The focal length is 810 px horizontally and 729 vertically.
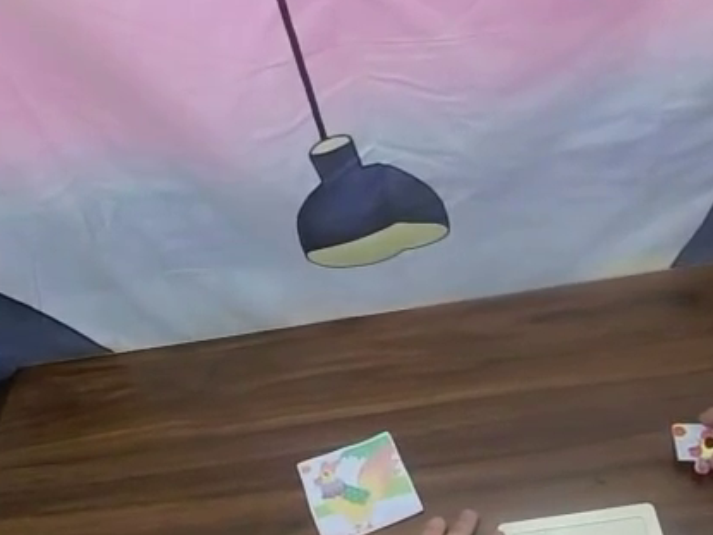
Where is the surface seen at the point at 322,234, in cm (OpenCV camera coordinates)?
(-2.5, -2.6, 61.0)

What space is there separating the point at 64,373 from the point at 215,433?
18.1 cm

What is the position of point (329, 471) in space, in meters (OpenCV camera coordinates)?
(-0.022, 0.175, 0.612)

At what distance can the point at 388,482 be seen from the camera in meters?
0.596

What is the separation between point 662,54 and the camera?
0.501 meters

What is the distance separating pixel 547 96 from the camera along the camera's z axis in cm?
52.2

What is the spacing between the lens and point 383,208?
0.597 meters

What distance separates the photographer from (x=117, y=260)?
0.638m

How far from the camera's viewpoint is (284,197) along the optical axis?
1.855 ft

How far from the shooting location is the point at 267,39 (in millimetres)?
471

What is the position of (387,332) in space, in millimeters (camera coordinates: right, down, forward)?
(27, 64, 706)

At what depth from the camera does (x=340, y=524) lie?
578 mm

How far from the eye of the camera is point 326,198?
58.0 centimetres

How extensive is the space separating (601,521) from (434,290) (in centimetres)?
24.8
